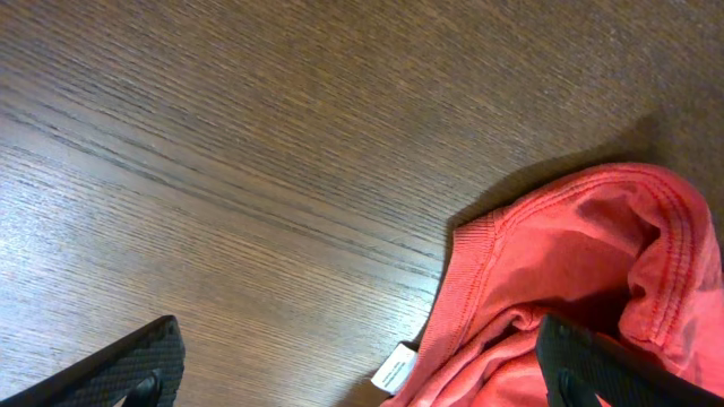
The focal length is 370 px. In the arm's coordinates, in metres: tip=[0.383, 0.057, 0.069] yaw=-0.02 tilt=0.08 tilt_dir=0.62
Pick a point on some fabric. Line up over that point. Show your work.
Fabric: at (596, 253)
Spot straight below the gripper: (350, 208)
Error right in the image ≈ 0.123 m
Error up in the image ≈ -0.026 m
Image right, in the arm's axes = (cos(yaw), sin(yaw)) = (cos(-0.02), sin(-0.02)) = (1.000, -0.020)
Image up, in the arm's axes = (-sin(yaw), cos(yaw)) = (0.020, 1.000)
Move = error right × image right + error up × image up = 0.123 × (1.000, -0.020) + (-0.026) × (0.020, 1.000) = (0.122, -0.028) m
New position = tip + move = (0.383, 0.057) + (0.122, -0.028) = (0.505, 0.029) m
Length of the move = √(0.122² + (-0.028)²) = 0.125 m
Lined up to begin with (within 0.02 m)? 0.125 ≥ 0.02, so no
